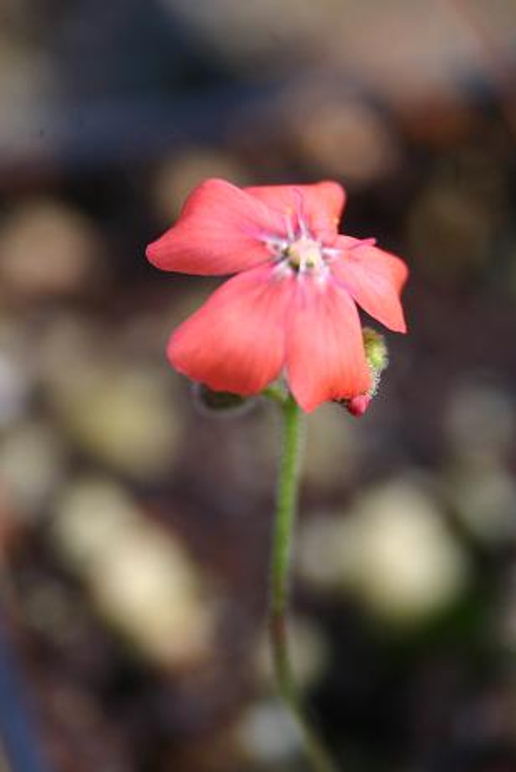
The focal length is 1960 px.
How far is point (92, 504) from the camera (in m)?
0.185
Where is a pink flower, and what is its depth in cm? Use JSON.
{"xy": [278, 290], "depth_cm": 11.7}
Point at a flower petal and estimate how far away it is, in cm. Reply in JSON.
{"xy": [216, 231], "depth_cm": 11.9}
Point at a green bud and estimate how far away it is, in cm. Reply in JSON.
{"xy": [218, 401], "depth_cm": 12.5}
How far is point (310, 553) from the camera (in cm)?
18.3
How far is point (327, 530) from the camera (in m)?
0.184
